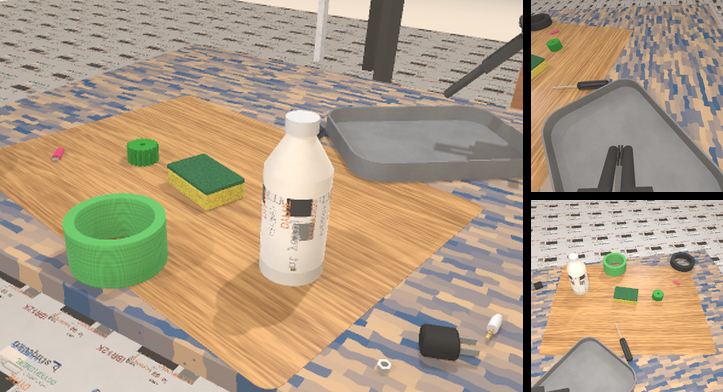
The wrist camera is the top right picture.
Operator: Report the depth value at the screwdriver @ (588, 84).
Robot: ~30.5 cm
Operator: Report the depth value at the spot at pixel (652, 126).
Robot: ~24.4 cm
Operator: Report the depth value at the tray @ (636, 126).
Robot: ~24.8 cm
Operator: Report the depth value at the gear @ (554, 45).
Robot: ~41.9 cm
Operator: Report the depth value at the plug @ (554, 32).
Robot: ~50.7 cm
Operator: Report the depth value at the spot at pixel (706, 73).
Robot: ~31.5 cm
